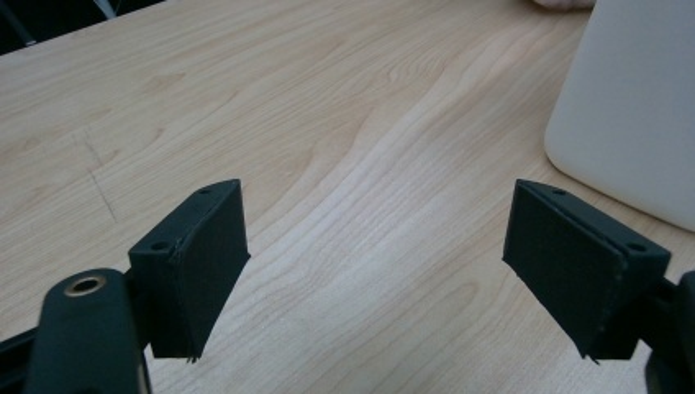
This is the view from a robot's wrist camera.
1. Camera distance of point 463,100?
0.256 m.
2. Camera distance of point 386,161?
0.220 m.
3. Camera distance of point 90,89?
0.301 m.
